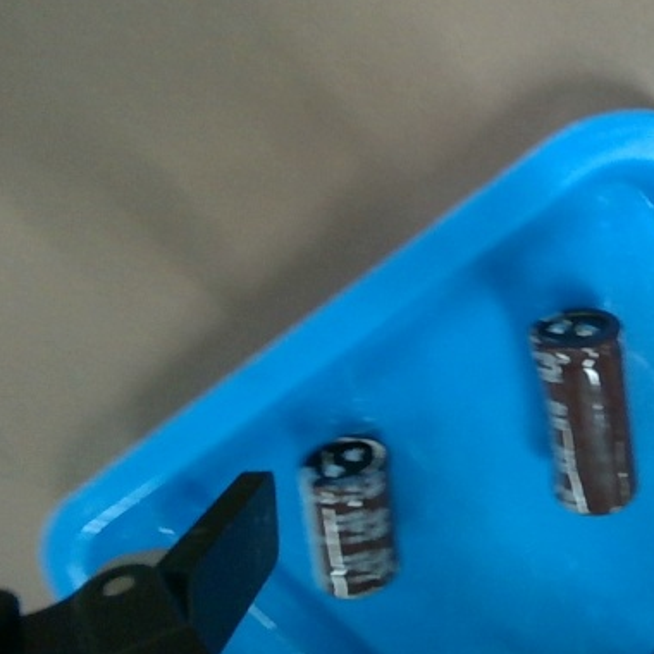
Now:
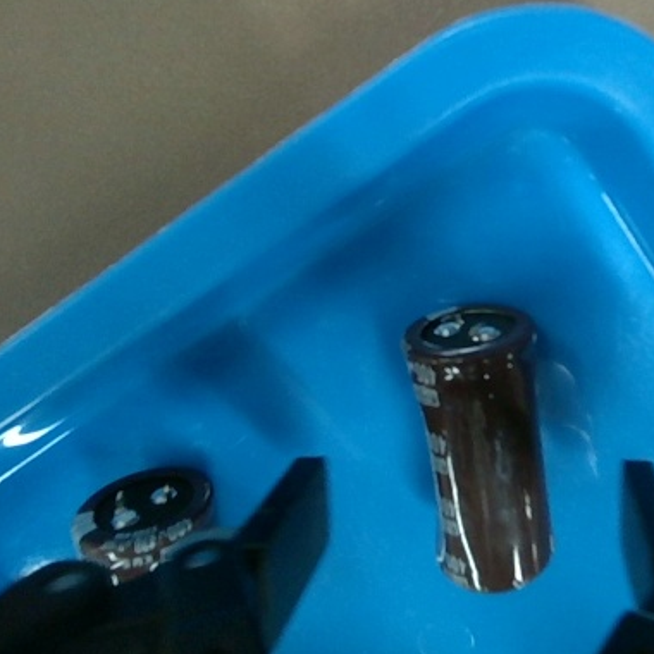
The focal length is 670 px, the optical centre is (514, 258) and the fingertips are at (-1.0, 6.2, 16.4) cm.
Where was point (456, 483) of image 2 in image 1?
[571, 436]
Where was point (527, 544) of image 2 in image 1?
[620, 479]
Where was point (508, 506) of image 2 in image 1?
[606, 452]
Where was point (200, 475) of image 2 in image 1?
[376, 440]
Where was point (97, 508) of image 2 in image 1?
[315, 464]
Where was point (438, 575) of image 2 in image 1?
[553, 503]
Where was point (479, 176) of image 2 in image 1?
[577, 218]
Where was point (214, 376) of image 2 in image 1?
[387, 367]
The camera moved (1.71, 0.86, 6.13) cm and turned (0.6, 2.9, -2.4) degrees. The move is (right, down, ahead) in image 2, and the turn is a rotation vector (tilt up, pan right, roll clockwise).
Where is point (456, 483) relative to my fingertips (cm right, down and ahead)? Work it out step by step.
Match in image 1: (571, 436)
Lens distortion: small
Without the rotation = (571, 436) rotated by (-0.6, -2.9, 2.4) degrees = (529, 445)
Disparity in x = 529 - 456 = 73 px
Pixels from centre = 529 - 514 = 15 px
Depth = (focal length * move right - pixels from centre * move ahead) / disparity = (670 * 1.71 - 15 * 6.13) / 73 = (1145.7 - 91.95) / 73 = 1053.75 / 73 = 14.4 cm
Right of the camera = (x - centre x) * depth / focal length = (456 - 514) * 14.4 / 670 = -1.2 cm
Down from the camera = (y - centre y) * depth / focal length = (483 - 258) * 14.4 / 670 = 4.8 cm
From the fingertips = (right, down, depth) - fingertips = (-1.2, 4.8, 14.4) - (-1.0, 6.2, 16.4) = (-0.2, -1.4, -2.0) cm
Between the fingers? maybe
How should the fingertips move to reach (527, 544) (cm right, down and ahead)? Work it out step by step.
Match in image 1: (620, 479)
Lens distortion: small
Without the rotation = (620, 479) rotated by (-0.6, -2.9, 2.4) degrees = (576, 489)
Disparity in y = 489 - 544 = -55 px
Pixels from centre = 489 - 258 = 231 px
Depth = (focal length * move down - pixels from centre * move ahead) / disparity = (670 * 0.86 - 231 * 6.13) / (-55) = (576.2 - 1416.03) / (-55) = -839.83 / (-55) = 15.3 cm
Right of the camera = (x - centre x) * depth / focal length = (527 - 514) * 15.3 / 670 = 0.3 cm
Down from the camera = (y - centre y) * depth / focal length = (544 - 258) * 15.3 / 670 = 6.5 cm
From the fingertips = (right, down, depth) - fingertips = (0.3, 6.5, 15.3) - (-1.0, 6.2, 16.4) = (1.3, 0.3, -1.1) cm
Between the fingers? yes
